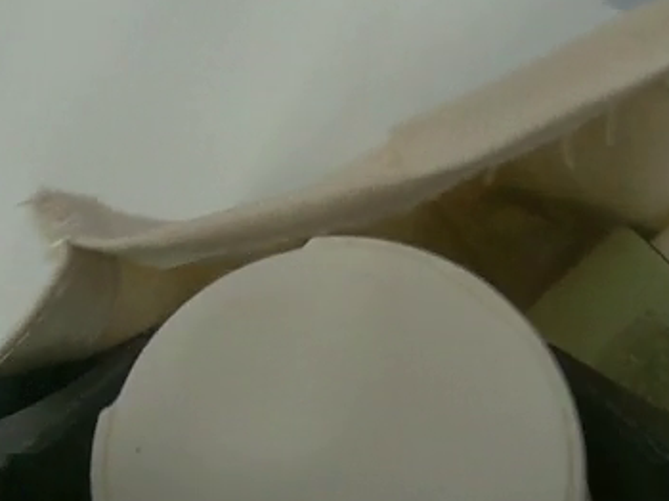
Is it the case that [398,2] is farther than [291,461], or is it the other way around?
[398,2]

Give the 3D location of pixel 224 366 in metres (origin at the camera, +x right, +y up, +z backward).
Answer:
(-0.014, -0.015, -0.096)

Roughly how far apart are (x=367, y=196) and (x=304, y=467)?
0.217ft

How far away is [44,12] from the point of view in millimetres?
426

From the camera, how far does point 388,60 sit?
0.40 m

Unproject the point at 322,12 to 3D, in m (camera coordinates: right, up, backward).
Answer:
(-0.007, 0.130, -0.412)

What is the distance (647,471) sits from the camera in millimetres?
86

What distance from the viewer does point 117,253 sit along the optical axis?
0.449ft

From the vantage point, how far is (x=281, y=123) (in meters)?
0.40

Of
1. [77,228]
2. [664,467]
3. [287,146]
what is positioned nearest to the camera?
[664,467]

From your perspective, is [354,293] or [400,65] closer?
[354,293]

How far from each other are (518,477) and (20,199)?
0.37 m

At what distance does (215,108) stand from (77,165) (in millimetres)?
80

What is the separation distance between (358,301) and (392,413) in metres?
0.02

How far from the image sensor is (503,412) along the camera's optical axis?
9.0 centimetres

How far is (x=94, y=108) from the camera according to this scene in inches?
16.14

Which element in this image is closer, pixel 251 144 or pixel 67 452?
pixel 67 452

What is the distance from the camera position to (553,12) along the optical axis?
40.1 cm

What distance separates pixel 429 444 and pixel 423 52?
342mm

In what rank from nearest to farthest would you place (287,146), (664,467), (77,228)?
(664,467), (77,228), (287,146)

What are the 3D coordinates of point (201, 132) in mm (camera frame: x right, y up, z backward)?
(-71, 63, -402)

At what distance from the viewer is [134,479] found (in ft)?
0.29
